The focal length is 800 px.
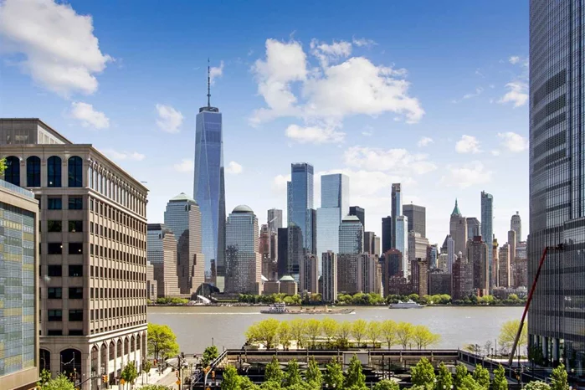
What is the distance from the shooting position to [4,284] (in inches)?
2596

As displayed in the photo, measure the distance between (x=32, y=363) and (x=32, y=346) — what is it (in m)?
1.55

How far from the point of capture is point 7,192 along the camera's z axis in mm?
66375

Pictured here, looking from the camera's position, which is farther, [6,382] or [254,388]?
[254,388]

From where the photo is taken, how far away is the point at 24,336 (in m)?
70.0

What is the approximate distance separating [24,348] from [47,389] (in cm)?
429

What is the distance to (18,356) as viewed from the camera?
6844cm

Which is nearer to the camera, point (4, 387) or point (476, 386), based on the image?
point (4, 387)

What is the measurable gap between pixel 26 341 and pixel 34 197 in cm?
1597

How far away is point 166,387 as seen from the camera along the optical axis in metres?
71.6

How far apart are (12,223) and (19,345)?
1048 centimetres

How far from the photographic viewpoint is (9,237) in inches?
2653

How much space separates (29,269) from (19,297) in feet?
10.5

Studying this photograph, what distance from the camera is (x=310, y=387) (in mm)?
78312

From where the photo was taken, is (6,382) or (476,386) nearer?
(6,382)

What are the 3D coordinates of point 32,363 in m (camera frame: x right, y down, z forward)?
(-23.29, 15.09, 71.62)

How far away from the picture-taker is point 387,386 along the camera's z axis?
76188mm

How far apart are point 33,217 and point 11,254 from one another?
6.09 metres

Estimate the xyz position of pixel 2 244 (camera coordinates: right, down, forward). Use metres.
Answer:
(-23.88, 4.09, 65.81)

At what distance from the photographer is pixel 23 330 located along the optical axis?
229 ft

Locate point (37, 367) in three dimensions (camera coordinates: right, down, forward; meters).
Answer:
(-23.12, 15.65, 72.50)
